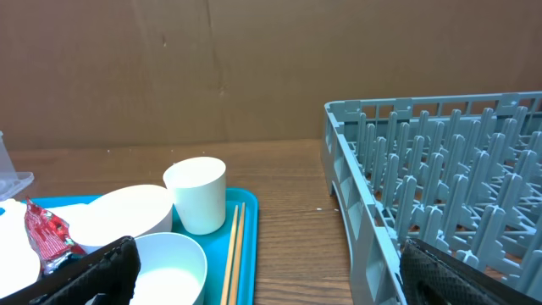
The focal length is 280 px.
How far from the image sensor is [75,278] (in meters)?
0.066

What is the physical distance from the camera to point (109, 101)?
2.057 feet

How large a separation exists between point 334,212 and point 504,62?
1.555 ft

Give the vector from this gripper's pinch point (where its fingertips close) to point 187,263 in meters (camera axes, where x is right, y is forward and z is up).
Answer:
(-0.090, 0.209, -0.089)

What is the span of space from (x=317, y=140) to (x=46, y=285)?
0.585m

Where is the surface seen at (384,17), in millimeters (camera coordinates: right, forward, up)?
(218, 515, 253)

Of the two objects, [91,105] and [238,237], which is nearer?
[238,237]

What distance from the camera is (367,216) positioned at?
0.232m

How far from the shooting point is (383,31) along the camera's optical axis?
526 mm

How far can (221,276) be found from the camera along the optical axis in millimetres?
305

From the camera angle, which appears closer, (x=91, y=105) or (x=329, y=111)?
(x=329, y=111)

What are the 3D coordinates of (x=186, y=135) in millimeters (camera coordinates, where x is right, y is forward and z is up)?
(-193, 647, 38)

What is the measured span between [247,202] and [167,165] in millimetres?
240

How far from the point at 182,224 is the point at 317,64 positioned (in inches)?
15.61

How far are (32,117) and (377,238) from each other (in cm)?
82.1

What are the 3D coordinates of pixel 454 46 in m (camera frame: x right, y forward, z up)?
(0.361, 0.529, 0.204)

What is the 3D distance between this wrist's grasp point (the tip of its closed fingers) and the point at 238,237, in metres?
0.275

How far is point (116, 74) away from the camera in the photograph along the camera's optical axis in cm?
59.6

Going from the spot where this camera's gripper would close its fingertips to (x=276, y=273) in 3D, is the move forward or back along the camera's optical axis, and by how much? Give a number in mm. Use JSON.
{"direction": "forward", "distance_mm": 210}

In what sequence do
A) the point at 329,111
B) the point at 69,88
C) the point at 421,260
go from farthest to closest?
the point at 69,88, the point at 329,111, the point at 421,260

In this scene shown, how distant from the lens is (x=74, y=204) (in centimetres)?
43.9

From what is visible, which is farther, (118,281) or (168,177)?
(168,177)

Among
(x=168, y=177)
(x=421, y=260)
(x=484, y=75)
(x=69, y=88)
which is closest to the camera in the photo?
(x=421, y=260)

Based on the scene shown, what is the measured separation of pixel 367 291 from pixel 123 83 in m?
0.614

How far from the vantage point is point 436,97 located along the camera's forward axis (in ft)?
1.625

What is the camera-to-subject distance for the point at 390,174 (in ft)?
1.133

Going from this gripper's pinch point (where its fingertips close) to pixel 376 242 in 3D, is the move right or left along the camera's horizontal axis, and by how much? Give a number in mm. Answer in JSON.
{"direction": "right", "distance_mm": 84}
